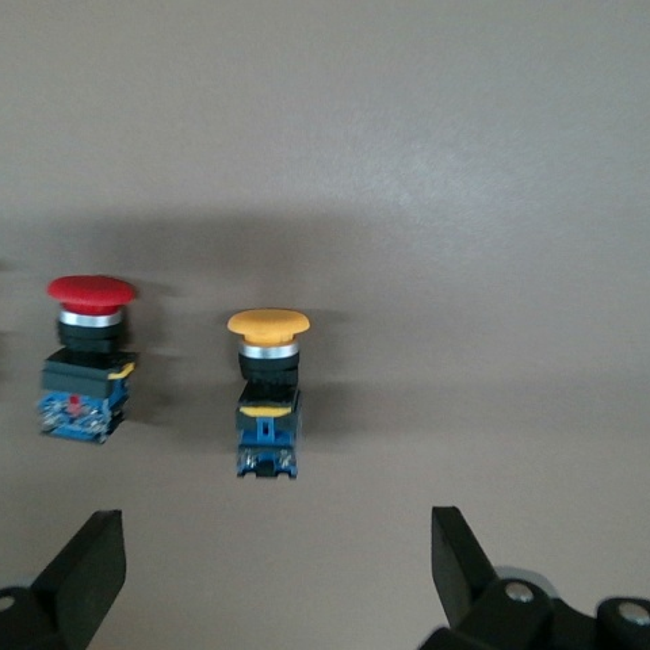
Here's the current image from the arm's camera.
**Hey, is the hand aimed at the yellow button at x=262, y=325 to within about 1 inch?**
no

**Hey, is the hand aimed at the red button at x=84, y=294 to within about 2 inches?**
no

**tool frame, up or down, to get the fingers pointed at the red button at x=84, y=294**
You'd move up.

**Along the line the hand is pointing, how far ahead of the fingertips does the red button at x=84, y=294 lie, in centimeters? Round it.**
I'd say 9 centimeters.

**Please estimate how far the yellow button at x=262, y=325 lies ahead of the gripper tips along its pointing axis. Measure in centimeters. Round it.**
Roughly 9 centimeters.

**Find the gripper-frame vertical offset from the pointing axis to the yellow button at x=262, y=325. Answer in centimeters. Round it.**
It's 5 centimeters up in the gripper's frame.

